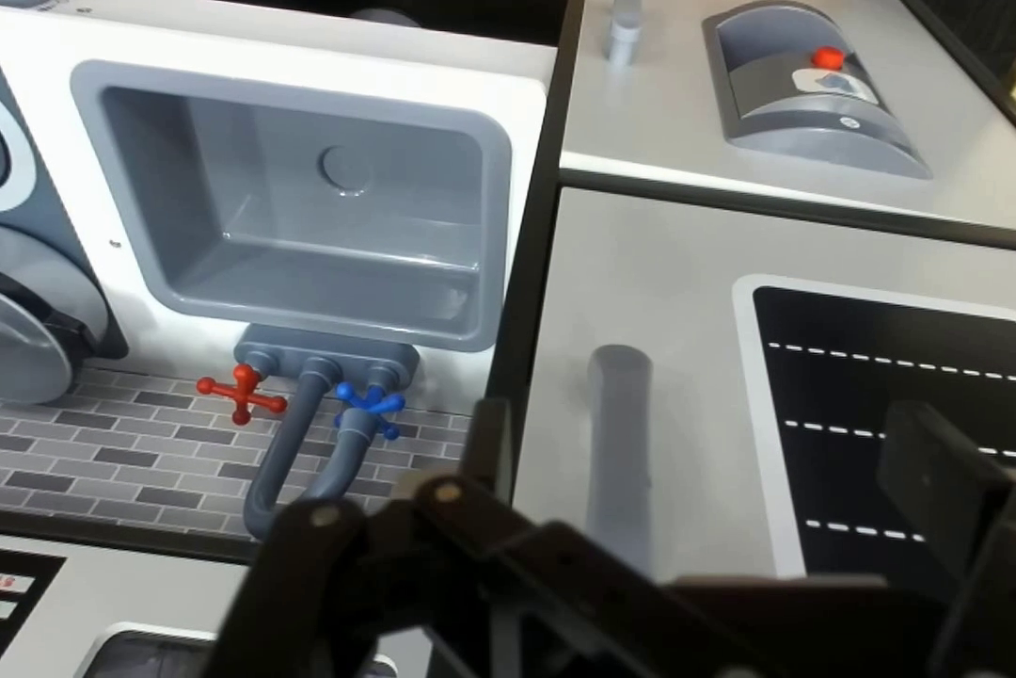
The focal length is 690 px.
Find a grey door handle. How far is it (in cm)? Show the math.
Location: (619, 458)
Edges: (591, 458), (648, 458)
Size in the image = 648 − 591 = 57 px
Real size ≈ 1.5 cm
Distance = focal length × real size / size in the image = 690 × 1.5 / 57 = 18.2 cm
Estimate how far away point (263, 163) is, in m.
0.51
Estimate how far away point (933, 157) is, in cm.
38.2
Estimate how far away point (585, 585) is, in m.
0.09
